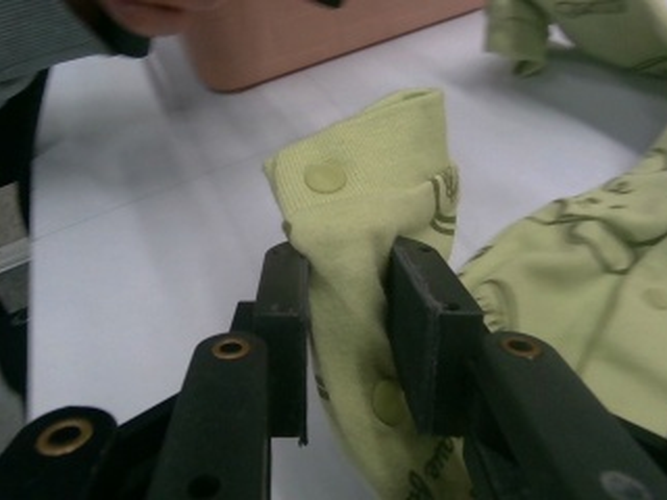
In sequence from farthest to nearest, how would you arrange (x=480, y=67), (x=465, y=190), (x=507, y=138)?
(x=480, y=67) > (x=507, y=138) > (x=465, y=190)

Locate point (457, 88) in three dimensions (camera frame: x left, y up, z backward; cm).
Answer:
(-7.9, 10.3, -29.3)

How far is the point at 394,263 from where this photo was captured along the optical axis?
10.4 centimetres

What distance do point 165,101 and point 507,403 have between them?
0.326 meters

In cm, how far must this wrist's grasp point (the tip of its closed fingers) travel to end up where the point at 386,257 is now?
1.2

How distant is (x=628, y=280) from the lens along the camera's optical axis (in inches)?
7.17

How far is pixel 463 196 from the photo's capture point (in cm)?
23.2

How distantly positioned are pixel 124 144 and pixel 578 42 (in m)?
0.293

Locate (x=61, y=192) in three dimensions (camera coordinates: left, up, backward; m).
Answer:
(0.168, 0.036, -0.269)

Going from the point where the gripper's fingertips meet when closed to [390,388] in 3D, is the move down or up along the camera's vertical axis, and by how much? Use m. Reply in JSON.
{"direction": "down", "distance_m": 0.026}

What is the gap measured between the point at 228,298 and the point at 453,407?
144 millimetres

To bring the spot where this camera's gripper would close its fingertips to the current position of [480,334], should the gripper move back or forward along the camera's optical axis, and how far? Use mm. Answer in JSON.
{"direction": "back", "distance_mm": 35}

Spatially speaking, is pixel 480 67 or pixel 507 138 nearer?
pixel 507 138

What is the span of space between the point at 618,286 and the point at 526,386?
0.478 feet

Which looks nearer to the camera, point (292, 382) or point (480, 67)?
point (292, 382)

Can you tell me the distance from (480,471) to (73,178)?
289mm

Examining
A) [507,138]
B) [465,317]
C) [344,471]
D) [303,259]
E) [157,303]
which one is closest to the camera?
[465,317]

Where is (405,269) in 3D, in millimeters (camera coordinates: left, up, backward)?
(-15, -4, -94)

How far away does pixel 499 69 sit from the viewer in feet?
0.991

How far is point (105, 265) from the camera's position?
0.745 ft

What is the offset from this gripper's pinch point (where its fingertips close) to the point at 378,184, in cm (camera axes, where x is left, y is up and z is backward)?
(-1.0, 2.4, -0.8)

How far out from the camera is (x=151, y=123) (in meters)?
0.307

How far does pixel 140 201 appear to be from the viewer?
0.257 meters

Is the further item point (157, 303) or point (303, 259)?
point (157, 303)

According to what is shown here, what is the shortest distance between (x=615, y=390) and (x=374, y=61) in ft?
0.845

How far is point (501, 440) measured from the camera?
69 millimetres

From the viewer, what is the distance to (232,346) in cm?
7.2
